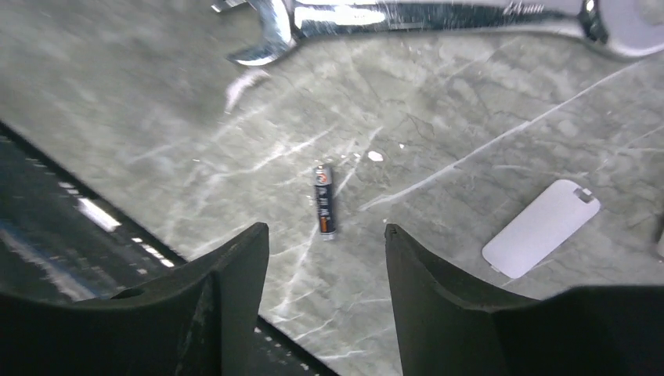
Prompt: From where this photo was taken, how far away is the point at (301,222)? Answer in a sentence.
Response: From the viewpoint of this photo, the point at (301,222) is 20.8 centimetres away.

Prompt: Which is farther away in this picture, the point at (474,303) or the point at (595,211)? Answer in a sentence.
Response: Comparing the point at (474,303) with the point at (595,211), the object at greater depth is the point at (595,211).

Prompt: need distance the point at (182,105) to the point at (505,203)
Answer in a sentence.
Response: Between the point at (182,105) and the point at (505,203), the distance is 19.4 centimetres.

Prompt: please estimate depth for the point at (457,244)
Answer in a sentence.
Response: Relative to the camera, the point at (457,244) sits at a depth of 19.5 centimetres.

